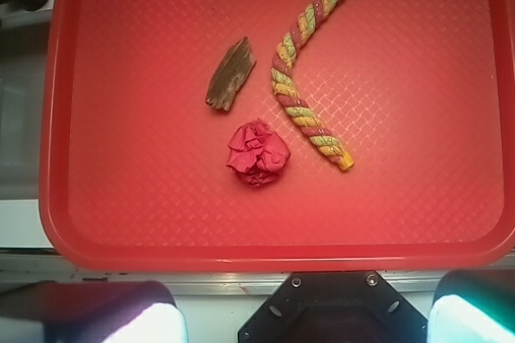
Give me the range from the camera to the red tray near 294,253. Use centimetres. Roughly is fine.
27 cm

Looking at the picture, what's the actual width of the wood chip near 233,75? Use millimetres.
26 mm

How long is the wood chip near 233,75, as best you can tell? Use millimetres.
65 mm

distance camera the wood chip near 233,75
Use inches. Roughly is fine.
11 in

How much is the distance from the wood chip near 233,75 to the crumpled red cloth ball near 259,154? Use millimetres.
82 mm

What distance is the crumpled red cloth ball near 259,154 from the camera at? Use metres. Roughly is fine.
0.24 m

